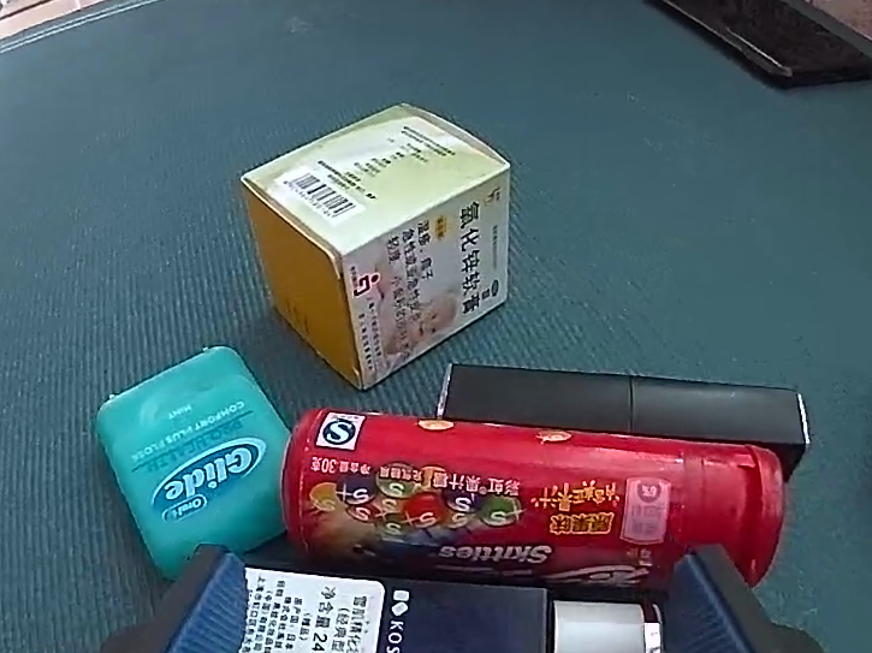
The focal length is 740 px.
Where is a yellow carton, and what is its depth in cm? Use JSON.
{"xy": [389, 237], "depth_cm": 15.6}
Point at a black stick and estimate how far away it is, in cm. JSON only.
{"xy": [623, 399], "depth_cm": 15.6}
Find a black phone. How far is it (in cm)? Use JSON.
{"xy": [743, 21], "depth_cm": 32.8}
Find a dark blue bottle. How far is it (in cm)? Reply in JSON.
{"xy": [455, 646], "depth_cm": 11.8}
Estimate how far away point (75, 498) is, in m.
0.162
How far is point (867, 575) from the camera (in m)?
0.143
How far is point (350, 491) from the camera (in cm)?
12.7
